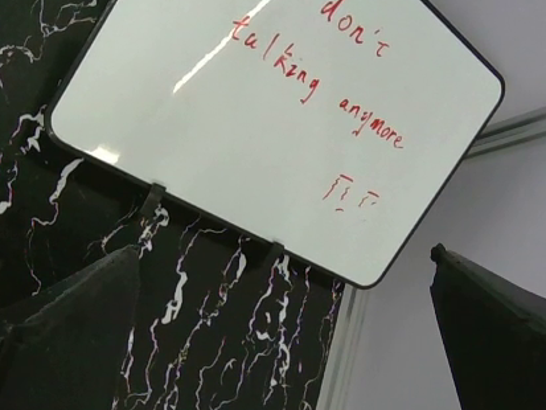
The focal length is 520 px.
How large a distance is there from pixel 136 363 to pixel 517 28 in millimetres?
503

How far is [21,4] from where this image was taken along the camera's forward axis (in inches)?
18.45

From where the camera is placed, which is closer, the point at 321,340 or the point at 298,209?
the point at 298,209

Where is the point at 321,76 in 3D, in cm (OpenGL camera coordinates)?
(4.8, 12.5, -49.9)

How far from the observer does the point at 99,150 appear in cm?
44.5

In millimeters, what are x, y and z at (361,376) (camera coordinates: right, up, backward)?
(114, -219, -665)

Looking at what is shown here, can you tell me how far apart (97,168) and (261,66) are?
0.586 ft

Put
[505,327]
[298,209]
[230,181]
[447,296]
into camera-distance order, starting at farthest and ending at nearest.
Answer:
[298,209]
[230,181]
[447,296]
[505,327]

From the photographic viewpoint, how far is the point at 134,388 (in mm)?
465

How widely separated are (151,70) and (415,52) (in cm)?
26.9

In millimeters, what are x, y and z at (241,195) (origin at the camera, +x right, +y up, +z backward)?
(-31, 10, -515)

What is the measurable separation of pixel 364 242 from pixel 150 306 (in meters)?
0.25

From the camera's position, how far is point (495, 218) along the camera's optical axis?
61.8 cm

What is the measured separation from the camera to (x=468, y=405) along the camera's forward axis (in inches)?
4.71

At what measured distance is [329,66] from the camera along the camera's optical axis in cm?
49.8

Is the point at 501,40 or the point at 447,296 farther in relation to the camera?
the point at 501,40

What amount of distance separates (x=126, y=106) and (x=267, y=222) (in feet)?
0.61

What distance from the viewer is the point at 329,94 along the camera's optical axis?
0.51 m

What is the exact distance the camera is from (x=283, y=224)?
54.7 cm

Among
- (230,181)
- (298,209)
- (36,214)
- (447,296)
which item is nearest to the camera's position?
(447,296)

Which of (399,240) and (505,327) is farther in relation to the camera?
(399,240)

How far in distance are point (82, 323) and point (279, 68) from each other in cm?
40.1

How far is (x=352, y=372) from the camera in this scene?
0.65 m
